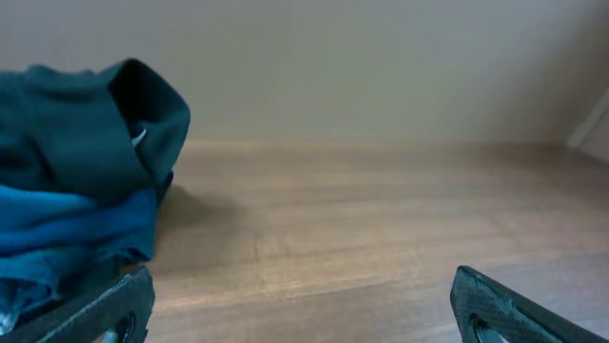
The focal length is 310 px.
Operator: To line the hand up with the cloth seen at 74,114, how far left or right, and how far up or down? [centimetres]
Robot: 19.5 left / 0.2 up
